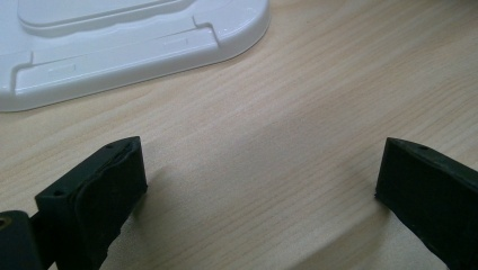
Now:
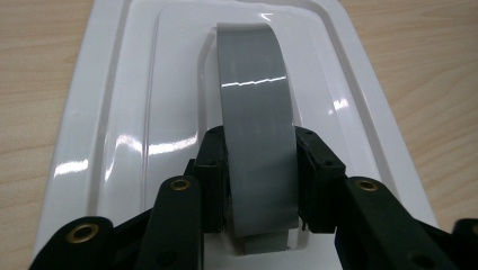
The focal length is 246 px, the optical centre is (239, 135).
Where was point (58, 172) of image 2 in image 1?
out of view
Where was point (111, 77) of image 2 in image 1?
out of view
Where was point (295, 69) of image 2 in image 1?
out of view
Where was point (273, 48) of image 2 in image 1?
out of view
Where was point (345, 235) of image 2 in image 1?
on the gripper
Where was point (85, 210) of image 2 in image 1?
out of view
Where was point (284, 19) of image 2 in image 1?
out of view
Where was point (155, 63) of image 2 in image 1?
out of view
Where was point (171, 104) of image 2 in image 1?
out of view
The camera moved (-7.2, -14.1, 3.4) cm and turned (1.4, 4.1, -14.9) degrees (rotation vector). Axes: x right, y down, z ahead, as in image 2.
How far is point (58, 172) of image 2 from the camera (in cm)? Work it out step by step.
Match in image 1: out of view, so can't triangulate
Estimated depth: about 10.0 cm
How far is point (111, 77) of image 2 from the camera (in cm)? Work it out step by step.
Match in image 1: out of view, so can't triangulate
Estimated depth: about 12.8 cm
